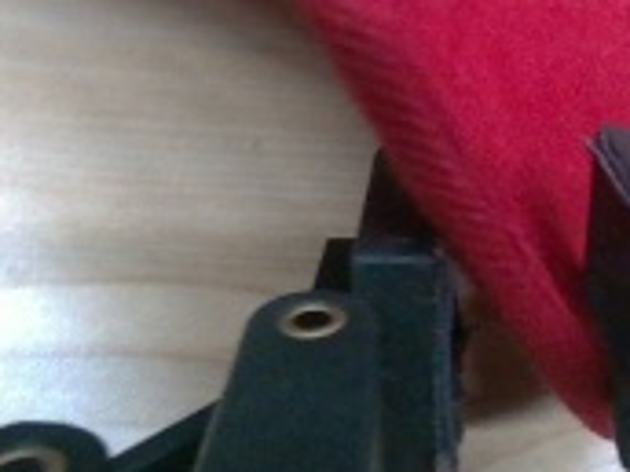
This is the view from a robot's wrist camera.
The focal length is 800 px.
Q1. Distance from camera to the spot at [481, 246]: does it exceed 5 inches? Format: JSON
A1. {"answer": false}

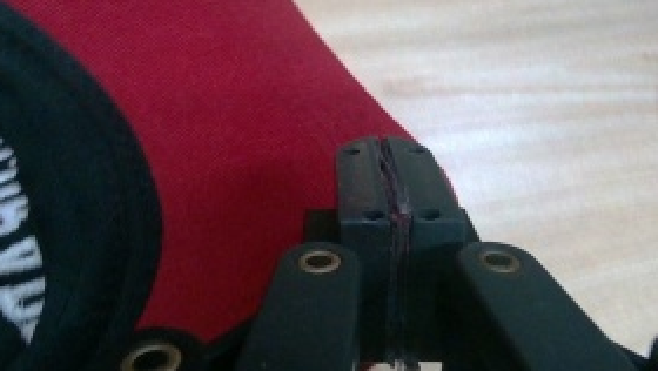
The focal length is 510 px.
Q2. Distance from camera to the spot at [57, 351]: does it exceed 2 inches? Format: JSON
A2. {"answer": true}

